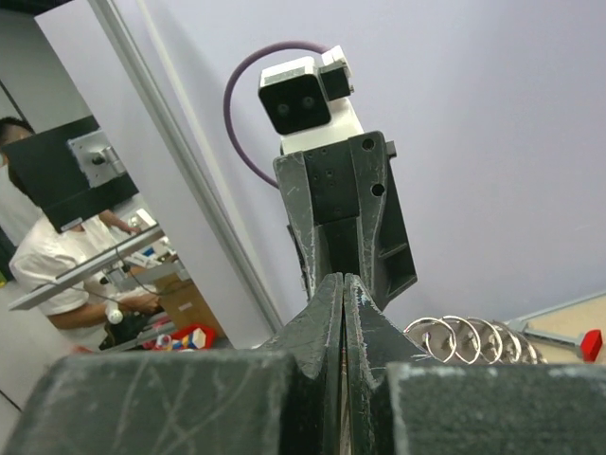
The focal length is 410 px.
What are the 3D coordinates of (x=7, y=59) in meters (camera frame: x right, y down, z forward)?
(-2.581, -1.476, 3.902)

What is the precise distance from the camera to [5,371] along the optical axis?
2.539 m

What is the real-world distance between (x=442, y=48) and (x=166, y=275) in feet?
2.967

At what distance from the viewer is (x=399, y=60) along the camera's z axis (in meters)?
0.717

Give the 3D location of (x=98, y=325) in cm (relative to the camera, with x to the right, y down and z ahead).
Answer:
(-77.0, 37.1, 163.3)

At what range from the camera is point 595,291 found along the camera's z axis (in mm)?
823

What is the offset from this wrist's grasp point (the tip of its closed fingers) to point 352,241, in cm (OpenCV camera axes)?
(2.0, -1.9, 12.8)

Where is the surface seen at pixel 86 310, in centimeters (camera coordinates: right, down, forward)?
(-78.0, 30.1, 157.3)

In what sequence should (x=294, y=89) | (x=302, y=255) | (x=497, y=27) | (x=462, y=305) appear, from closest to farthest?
(x=302, y=255)
(x=294, y=89)
(x=497, y=27)
(x=462, y=305)

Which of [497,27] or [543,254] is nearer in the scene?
[497,27]

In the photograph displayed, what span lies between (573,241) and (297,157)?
0.769 meters

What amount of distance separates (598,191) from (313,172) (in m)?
0.745

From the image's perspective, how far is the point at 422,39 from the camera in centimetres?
69.9

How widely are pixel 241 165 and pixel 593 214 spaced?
28.21 inches

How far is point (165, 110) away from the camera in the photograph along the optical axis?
2.388ft

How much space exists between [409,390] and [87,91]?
109.0 centimetres

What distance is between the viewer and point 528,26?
0.666 metres

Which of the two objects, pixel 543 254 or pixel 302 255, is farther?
pixel 543 254

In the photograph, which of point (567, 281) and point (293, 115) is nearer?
point (293, 115)

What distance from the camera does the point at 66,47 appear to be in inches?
36.29

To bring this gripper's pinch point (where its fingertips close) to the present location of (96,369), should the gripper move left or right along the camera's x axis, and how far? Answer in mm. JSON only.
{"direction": "left", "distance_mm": 31}

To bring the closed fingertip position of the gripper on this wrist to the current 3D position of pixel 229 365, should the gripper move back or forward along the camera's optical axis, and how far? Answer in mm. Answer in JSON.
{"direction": "back", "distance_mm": 113}

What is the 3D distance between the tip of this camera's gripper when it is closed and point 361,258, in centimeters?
7.7

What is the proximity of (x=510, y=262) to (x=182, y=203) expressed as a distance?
752mm

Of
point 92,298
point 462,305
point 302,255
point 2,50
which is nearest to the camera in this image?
point 302,255

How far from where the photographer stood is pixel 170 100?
2.630 ft

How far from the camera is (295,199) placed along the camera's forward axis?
0.858 feet
